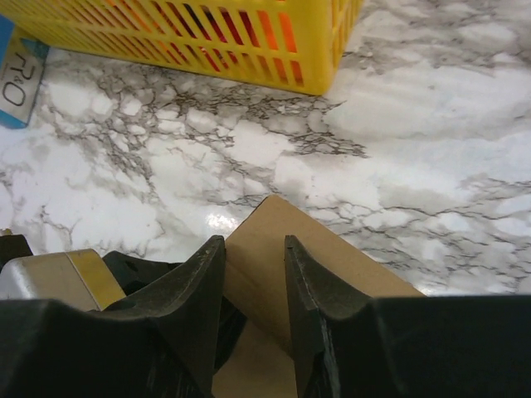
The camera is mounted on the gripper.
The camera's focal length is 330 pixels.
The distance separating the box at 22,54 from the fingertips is forty-three centimetres.
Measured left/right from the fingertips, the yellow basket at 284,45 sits two centimetres to the right.
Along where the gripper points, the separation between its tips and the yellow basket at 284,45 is fifteen centimetres.
